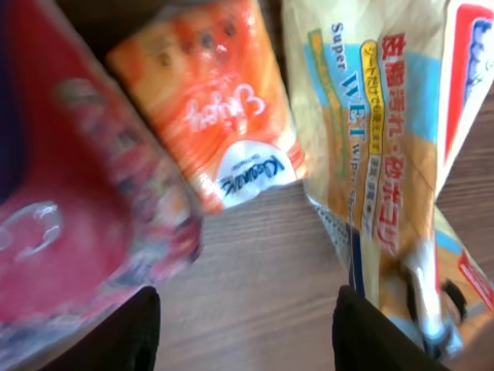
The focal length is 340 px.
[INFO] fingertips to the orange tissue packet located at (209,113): 6.5 cm
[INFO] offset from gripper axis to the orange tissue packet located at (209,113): 1.1 cm left, 4.3 cm up
